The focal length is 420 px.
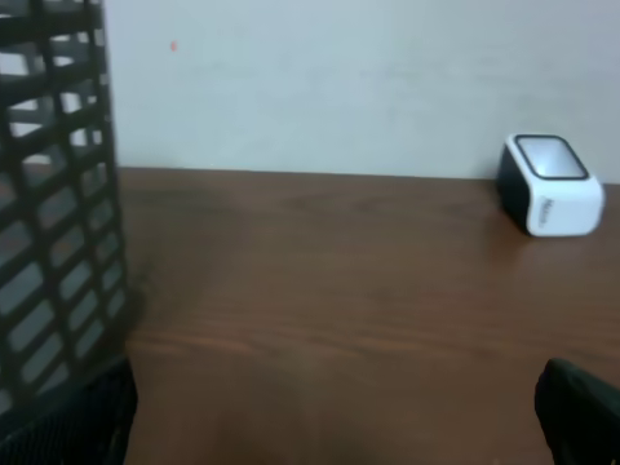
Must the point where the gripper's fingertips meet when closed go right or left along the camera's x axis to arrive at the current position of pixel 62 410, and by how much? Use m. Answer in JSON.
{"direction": "left", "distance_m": 0.048}

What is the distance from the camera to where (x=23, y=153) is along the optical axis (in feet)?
0.614

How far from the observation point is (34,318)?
0.701 ft

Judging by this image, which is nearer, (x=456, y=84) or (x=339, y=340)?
(x=339, y=340)

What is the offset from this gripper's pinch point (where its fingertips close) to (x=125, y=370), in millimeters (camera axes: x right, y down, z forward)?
(-47, -3, 2)

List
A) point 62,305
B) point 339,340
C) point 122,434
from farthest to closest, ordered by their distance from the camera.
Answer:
point 339,340
point 62,305
point 122,434

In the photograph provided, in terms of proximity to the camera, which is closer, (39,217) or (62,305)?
(39,217)

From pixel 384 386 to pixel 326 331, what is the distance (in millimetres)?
68

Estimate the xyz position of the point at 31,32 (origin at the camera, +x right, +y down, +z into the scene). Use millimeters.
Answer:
(-116, -84, 182)

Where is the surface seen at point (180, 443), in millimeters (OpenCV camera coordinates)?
(-79, 130, 261)

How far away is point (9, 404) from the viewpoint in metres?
0.209

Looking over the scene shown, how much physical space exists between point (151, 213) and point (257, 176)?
6.29 inches

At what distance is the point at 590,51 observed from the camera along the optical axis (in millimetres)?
504

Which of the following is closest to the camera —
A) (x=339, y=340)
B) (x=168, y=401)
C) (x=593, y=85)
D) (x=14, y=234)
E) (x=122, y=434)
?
(x=122, y=434)

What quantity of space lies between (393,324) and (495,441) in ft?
0.382

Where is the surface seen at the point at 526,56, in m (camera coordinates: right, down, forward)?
(0.273, -0.222, 0.510)

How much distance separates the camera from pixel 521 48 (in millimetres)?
506

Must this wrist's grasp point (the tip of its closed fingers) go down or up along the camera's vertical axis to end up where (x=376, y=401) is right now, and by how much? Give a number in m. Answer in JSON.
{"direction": "down", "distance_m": 0.082}

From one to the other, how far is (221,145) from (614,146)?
1.820 feet

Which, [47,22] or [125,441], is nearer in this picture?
[125,441]

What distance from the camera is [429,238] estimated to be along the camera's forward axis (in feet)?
1.521

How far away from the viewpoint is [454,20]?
0.492 metres

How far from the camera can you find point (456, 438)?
0.855ft

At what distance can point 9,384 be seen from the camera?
20.6 cm

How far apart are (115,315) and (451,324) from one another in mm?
261

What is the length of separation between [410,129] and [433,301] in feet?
0.916

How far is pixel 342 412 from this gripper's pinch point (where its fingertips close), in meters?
0.203
